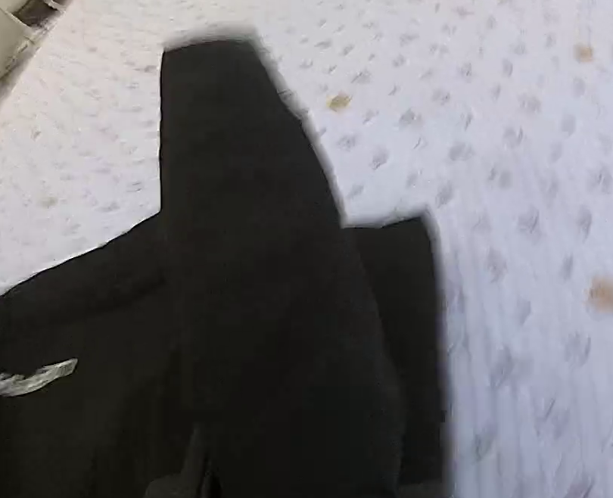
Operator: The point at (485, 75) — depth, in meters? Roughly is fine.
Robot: 0.34 m
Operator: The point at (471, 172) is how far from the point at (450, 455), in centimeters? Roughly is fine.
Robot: 18 cm
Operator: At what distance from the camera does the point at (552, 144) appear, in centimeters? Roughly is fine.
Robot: 29 cm
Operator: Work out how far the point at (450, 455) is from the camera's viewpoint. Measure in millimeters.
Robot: 207 mm
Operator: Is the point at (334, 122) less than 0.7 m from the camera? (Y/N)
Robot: Y
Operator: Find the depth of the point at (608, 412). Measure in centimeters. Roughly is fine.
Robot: 19 cm
